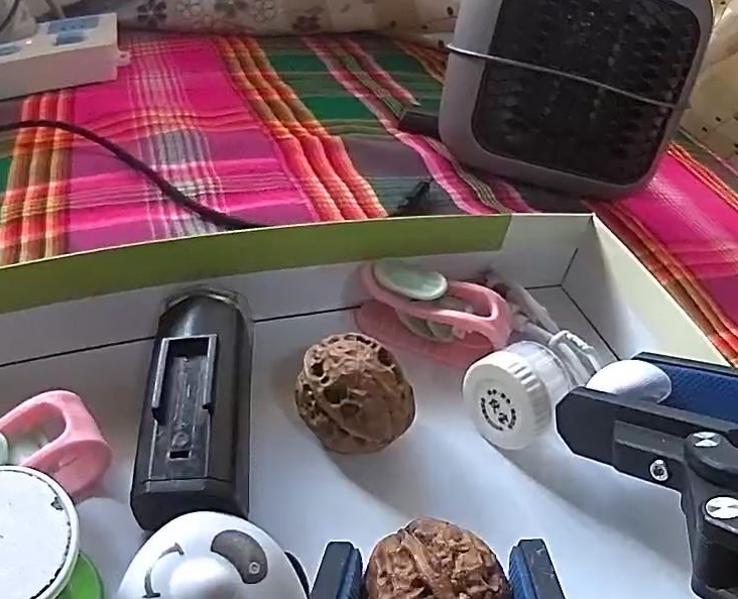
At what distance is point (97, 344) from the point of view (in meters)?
0.174

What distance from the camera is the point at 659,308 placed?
0.191 m

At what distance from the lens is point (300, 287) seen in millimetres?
191

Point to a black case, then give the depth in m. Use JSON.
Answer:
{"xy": [191, 412], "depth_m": 0.140}

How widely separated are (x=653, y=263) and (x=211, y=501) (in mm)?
232

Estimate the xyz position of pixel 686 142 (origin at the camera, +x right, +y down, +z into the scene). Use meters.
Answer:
(0.248, -0.135, 0.444)

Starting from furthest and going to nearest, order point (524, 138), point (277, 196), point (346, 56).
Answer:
1. point (346, 56)
2. point (524, 138)
3. point (277, 196)

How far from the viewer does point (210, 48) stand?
0.400 metres

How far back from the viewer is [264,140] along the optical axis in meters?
0.297

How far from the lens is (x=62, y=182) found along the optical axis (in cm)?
24.5

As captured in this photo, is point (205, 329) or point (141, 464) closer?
point (141, 464)

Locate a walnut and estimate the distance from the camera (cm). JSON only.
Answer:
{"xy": [434, 590], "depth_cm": 10.0}

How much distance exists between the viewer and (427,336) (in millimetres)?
190

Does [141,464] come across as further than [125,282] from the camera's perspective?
No

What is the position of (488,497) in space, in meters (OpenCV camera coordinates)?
(0.032, 0.053, 0.159)

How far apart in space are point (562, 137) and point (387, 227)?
134 millimetres

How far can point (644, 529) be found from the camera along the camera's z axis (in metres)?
0.157

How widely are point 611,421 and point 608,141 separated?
0.181 meters

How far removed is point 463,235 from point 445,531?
0.114 m
